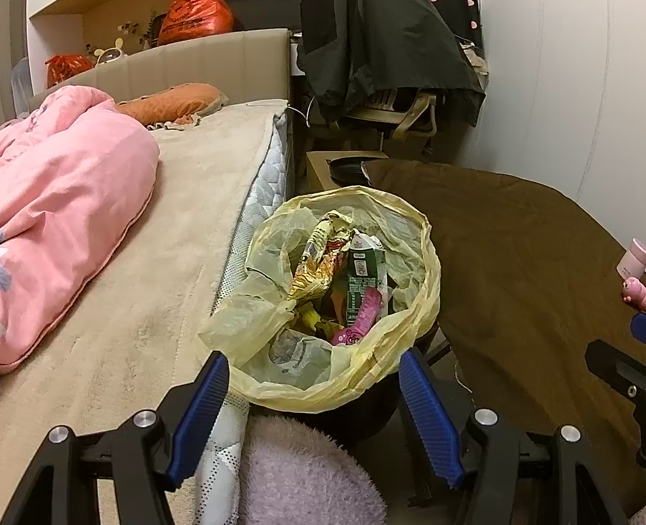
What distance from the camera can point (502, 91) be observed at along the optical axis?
109.8cm

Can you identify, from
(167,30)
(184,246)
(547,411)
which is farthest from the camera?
(167,30)

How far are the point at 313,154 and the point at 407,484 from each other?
113.2cm

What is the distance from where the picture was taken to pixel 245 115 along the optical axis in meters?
0.896

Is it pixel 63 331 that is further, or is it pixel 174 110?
pixel 174 110

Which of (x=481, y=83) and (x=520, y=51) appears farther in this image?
(x=481, y=83)

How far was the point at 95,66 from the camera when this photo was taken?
1.226 metres

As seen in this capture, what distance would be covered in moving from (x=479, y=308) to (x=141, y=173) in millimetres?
454

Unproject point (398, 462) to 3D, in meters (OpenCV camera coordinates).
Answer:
(0.178, 0.452, 0.603)

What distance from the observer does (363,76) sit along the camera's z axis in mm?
948

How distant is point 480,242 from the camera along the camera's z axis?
0.360 meters

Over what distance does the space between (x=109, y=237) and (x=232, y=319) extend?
0.660 feet

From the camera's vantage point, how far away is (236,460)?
0.616ft

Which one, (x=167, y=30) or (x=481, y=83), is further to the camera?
(x=481, y=83)

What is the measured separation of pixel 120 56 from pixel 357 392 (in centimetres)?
204.5

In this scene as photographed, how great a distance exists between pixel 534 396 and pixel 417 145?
4.377ft

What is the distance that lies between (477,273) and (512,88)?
1232 mm

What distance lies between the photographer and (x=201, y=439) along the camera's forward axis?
0.078 meters

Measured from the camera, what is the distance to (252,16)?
1.454 m

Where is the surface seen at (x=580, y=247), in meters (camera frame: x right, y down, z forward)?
(0.437, -0.032, 0.401)

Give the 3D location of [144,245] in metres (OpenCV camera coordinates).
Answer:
(-0.214, -0.023, 0.338)

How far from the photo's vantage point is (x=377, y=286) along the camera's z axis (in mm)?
342

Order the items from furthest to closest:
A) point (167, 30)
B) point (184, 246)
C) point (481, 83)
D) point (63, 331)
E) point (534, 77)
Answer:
point (481, 83), point (167, 30), point (534, 77), point (184, 246), point (63, 331)
